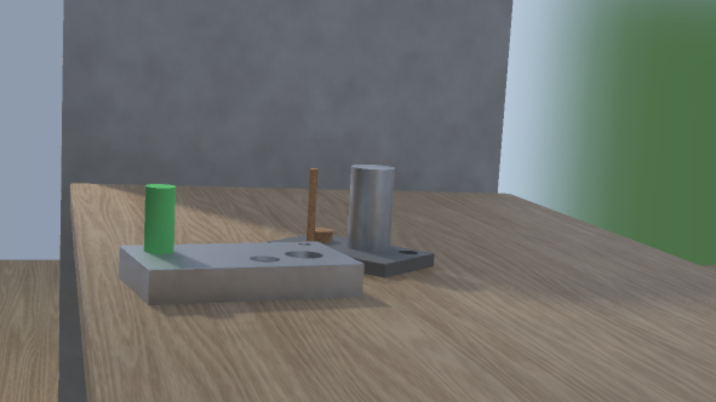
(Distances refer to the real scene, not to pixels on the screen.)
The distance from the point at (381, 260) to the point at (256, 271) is 14.6 cm.
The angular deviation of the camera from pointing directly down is 82 deg.
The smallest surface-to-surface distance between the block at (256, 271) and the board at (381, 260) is 2.4 cm.
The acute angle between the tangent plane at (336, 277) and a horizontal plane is 90 deg.
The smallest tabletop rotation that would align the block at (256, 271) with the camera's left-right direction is 24 deg.
